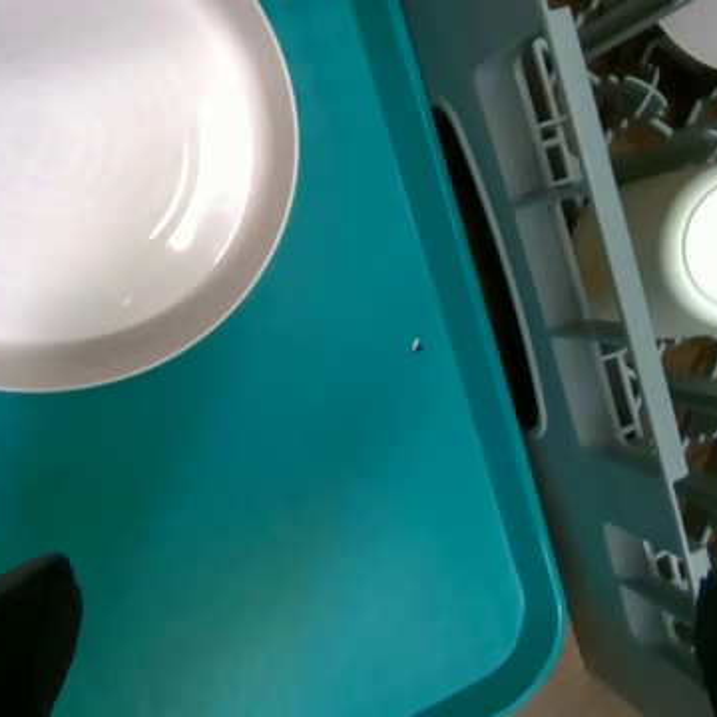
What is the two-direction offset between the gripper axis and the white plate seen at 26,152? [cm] Left by 13.6cm, up by 3.6cm.
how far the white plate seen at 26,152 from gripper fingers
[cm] 22.8cm.
